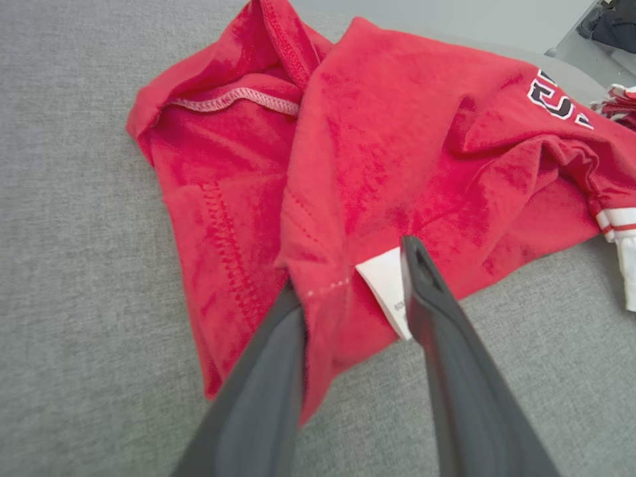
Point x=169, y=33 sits 19 cm from the camera.
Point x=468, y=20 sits 68 cm from the camera.
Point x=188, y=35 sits 20 cm from the camera.
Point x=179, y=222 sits 12 cm from the camera.
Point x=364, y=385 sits 12 cm from the camera.
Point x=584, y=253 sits 19 cm from the camera.
